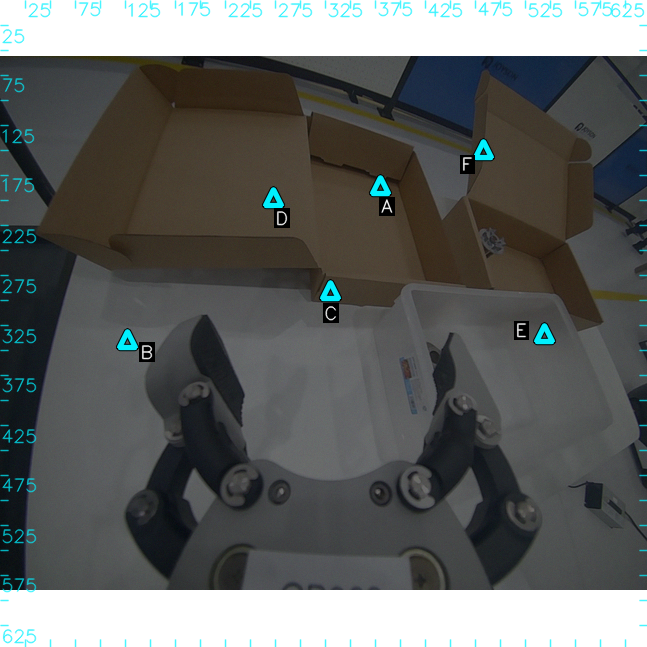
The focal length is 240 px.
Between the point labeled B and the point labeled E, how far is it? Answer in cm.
58.3 centimeters

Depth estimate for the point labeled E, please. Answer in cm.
37.6 centimeters

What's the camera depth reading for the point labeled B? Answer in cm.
25.2 centimeters

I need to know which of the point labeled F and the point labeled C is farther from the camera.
the point labeled F

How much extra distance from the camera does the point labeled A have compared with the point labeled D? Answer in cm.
16.8 centimeters

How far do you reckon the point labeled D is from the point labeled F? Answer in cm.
39.7 centimeters

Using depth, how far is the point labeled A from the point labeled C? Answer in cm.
30.3 centimeters

